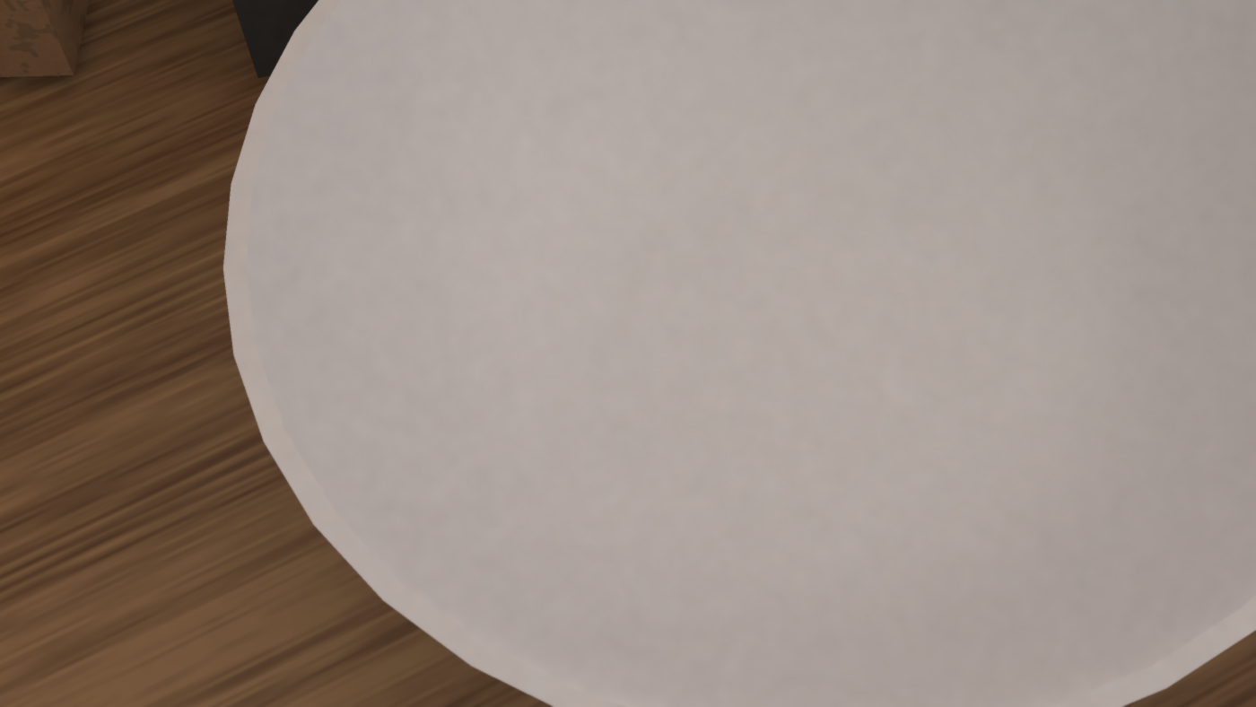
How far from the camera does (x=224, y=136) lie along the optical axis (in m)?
0.333

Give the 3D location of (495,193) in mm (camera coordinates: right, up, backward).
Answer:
(-20, 25, -307)

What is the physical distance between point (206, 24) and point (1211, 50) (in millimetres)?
168

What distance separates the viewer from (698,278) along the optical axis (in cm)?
30.8

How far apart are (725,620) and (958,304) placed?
64 millimetres

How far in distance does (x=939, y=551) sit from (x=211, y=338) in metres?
0.117

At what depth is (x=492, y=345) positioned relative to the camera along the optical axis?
298 mm

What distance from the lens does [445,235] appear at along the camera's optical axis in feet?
0.984

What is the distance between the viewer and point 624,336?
0.303 metres

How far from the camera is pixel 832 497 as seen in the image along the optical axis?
11.29 inches

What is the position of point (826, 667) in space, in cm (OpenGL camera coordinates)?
(2.6, -4.1, -26.3)

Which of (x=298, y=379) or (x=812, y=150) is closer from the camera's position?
(x=298, y=379)

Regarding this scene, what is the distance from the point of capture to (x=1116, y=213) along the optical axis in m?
0.302

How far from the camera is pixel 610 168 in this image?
316 millimetres

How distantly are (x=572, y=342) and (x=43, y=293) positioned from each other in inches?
3.40

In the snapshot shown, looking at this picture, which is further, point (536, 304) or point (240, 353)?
point (536, 304)

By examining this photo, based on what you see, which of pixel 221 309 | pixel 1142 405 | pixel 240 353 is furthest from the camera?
pixel 221 309
